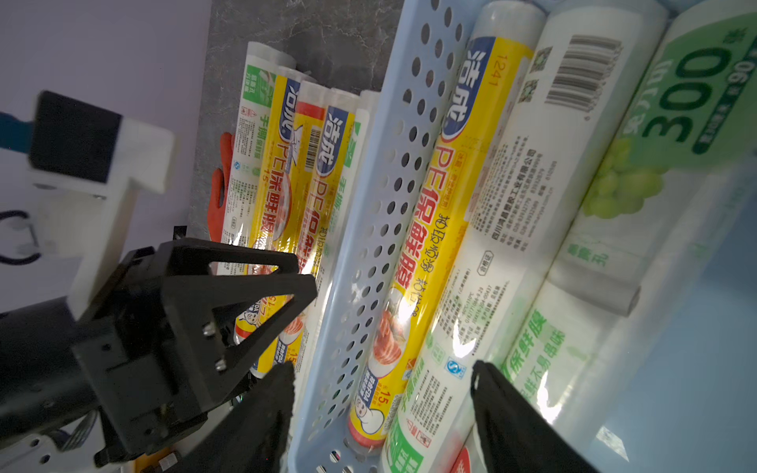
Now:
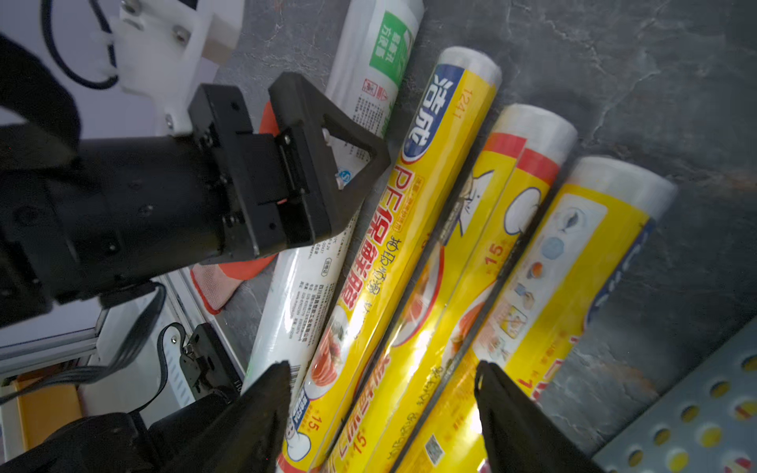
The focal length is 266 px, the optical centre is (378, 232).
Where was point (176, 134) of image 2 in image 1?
moved
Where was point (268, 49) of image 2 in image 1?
[221, 104]
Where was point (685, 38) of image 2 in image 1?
[393, 13]
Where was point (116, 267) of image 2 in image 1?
moved
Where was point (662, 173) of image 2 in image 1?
hidden
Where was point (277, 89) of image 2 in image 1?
moved
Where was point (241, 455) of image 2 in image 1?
on the gripper
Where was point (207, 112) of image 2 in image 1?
moved
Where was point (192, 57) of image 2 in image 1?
moved
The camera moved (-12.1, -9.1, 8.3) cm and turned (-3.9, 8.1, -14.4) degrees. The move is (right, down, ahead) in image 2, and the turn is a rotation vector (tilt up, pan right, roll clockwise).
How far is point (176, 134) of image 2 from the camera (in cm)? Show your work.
Same point in image 1: it moved, so can't triangulate
Estimated depth ≈ 11.1 cm
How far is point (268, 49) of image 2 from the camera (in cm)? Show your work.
Same point in image 1: (221, 104)
Lens distortion: small, but non-square pixels can throw off triangulation
Estimated depth ≈ 26.2 cm
